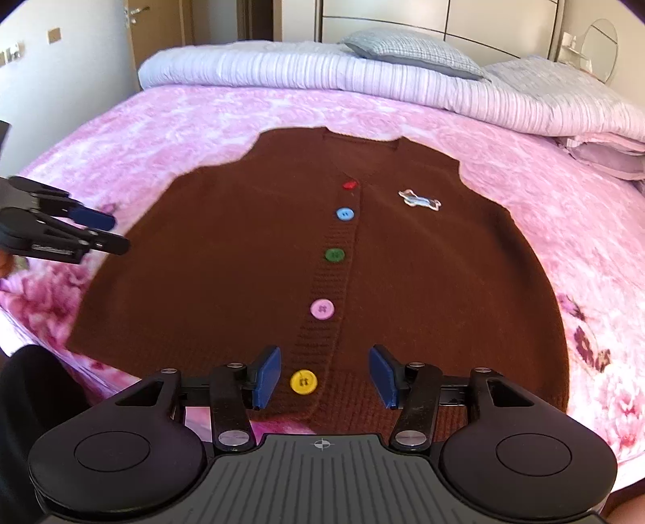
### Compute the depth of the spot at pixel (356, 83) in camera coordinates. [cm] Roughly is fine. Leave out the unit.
65

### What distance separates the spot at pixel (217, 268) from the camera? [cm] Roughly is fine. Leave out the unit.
27

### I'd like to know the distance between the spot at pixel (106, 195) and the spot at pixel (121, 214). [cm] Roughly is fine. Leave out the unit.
8

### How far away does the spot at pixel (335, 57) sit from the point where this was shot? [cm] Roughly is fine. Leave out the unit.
63

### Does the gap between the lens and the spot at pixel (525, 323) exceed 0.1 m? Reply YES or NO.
YES

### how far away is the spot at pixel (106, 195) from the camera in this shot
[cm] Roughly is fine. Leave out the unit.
37

